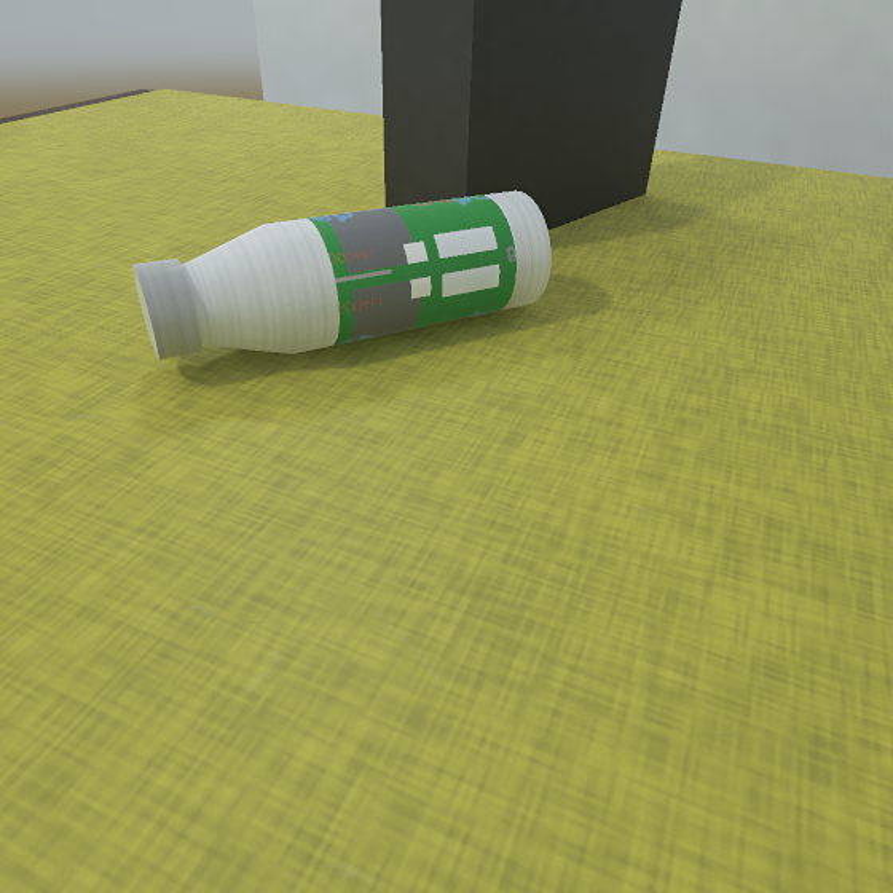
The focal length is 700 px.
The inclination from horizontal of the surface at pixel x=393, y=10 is 90°.
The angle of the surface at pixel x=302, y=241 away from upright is 64°.
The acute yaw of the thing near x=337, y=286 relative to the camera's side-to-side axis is 28°.
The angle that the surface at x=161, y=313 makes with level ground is 69°.
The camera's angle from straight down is 54°.
